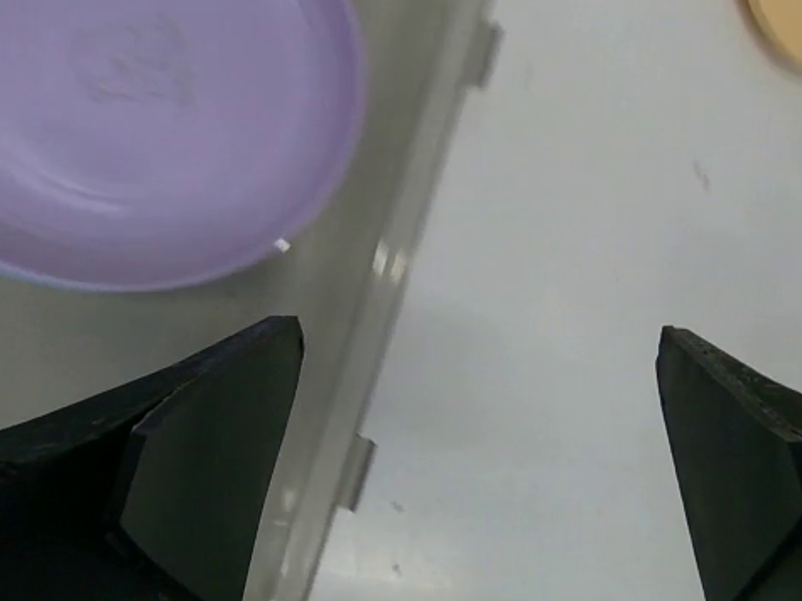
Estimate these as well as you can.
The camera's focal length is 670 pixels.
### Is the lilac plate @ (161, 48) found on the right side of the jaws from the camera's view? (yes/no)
no

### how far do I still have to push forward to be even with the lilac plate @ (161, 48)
Looks like 17.4 centimetres.

